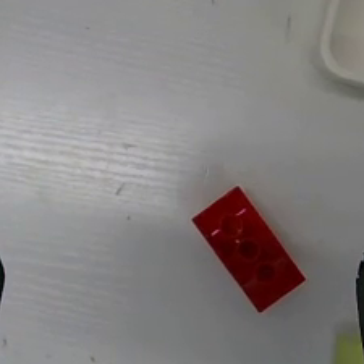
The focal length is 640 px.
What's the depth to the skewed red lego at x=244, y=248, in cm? 34.6 centimeters
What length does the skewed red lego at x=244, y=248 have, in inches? 2.5 inches
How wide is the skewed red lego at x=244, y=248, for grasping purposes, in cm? 3.2 centimeters
